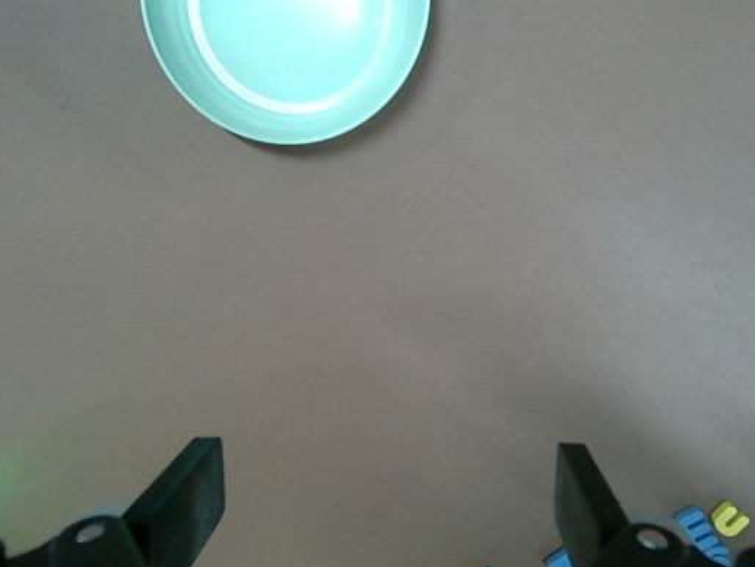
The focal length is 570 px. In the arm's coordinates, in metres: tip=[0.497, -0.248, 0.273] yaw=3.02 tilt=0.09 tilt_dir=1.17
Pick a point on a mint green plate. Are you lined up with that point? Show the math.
Mint green plate: at (286, 5)
Going straight down, the gripper lands at: (422, 272)
Error right in the picture ~ -0.092 m
Error up in the picture ~ 0.196 m
Picture right, in the arm's axes = (cos(yaw), sin(yaw)) = (cos(3.02), sin(3.02)) = (-0.993, 0.121)
Picture up, in the arm's axes = (-sin(yaw), cos(yaw)) = (-0.121, -0.993)
Move = error right * picture right + error up * picture up = -0.092 * (-0.993, 0.121) + 0.196 * (-0.121, -0.993) = (0.068, -0.206) m
New position = tip + move = (0.497, -0.248) + (0.068, -0.206) = (0.565, -0.454) m
Length of the move = sqrt(0.068**2 + (-0.206)**2) = 0.217 m
Lined up (within 0.02 m)? 0.217 >= 0.02, so no
